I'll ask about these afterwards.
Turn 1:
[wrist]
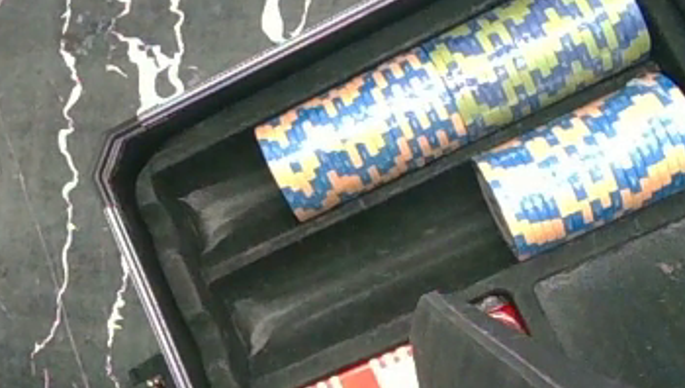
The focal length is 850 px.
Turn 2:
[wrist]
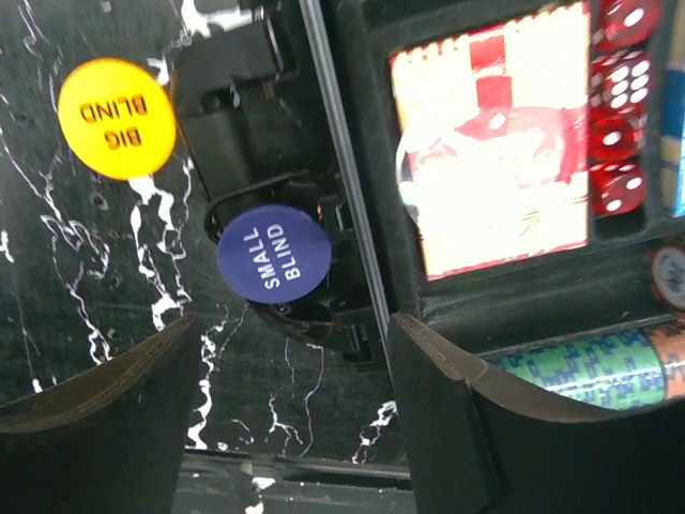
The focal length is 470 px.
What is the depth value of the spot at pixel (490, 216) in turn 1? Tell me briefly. Approximately 13.1 inches.
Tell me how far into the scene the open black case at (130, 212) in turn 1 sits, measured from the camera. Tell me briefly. Somewhere near 12.0 inches.
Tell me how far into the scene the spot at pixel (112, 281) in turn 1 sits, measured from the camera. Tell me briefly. Looks like 13.8 inches.
